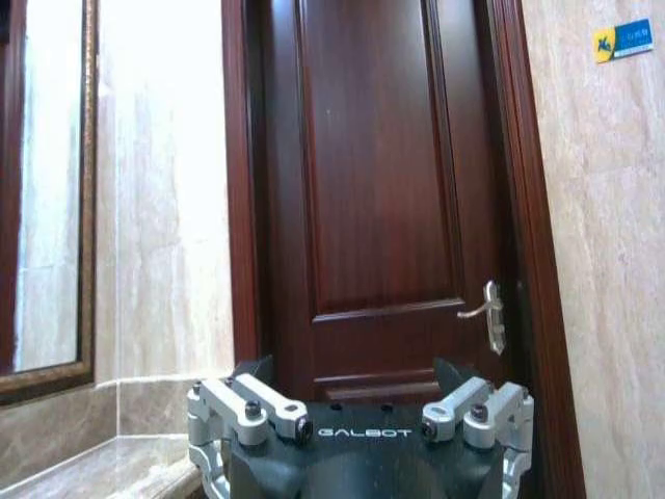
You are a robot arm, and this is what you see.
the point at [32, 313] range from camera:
41.9 inches.
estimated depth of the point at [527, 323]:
33.2 inches.
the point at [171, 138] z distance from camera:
42.6 inches.
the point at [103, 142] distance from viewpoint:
41.4 inches.
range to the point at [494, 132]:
37.2 inches.
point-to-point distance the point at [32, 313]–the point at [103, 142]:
18.3 inches.
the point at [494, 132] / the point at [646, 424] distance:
24.7 inches.
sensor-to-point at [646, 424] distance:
29.7 inches.
